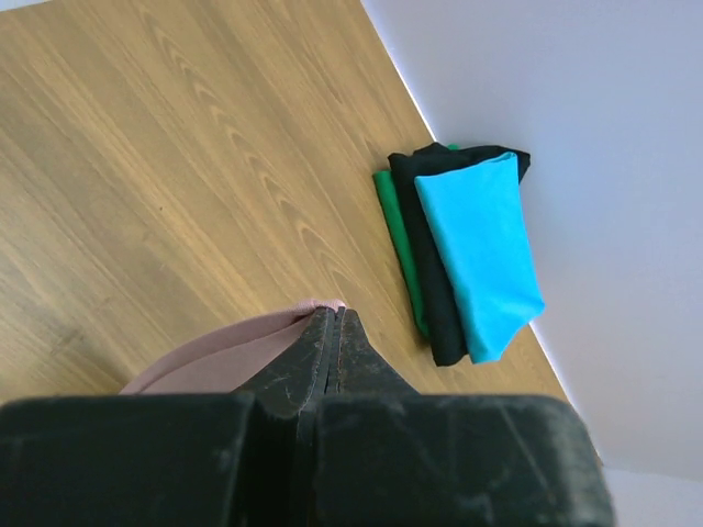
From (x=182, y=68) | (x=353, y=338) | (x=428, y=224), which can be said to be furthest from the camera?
(x=428, y=224)

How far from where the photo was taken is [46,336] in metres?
0.275

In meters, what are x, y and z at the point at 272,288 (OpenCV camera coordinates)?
(-0.076, 0.017, 0.403)

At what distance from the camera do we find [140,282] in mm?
320

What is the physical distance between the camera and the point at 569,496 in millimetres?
30

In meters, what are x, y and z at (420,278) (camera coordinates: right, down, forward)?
(0.079, 0.010, 0.517)

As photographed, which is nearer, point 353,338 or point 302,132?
point 353,338

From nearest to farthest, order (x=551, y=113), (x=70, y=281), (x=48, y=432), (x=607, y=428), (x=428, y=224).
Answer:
(x=48, y=432), (x=70, y=281), (x=428, y=224), (x=551, y=113), (x=607, y=428)

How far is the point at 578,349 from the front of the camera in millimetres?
780

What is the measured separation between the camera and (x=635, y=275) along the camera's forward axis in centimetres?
64.0

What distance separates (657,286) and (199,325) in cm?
64.3

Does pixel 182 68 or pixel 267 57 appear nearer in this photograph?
pixel 182 68

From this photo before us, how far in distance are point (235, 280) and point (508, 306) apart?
341 millimetres

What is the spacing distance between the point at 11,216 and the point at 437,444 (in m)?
0.332

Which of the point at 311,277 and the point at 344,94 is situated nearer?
the point at 311,277

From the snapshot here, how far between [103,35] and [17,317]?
0.223m

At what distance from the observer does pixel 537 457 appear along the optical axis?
31 mm

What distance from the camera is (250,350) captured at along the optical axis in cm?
18.8

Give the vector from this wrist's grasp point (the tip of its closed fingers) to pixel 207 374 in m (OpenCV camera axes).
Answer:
(-0.066, 0.035, 0.060)

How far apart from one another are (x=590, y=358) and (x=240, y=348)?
77.0 cm

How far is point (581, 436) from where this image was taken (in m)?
0.033

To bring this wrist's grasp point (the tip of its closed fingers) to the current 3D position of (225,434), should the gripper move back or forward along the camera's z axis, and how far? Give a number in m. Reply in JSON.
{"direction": "back", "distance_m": 0.115}

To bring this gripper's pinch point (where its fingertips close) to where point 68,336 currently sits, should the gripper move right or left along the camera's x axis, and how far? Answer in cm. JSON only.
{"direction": "left", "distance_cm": 18.4}

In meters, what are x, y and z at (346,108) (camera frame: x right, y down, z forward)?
(-0.009, -0.196, 0.519)

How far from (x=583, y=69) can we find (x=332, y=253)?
376 millimetres

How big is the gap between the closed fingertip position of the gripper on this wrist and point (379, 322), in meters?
0.353

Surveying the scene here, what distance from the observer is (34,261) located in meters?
0.277
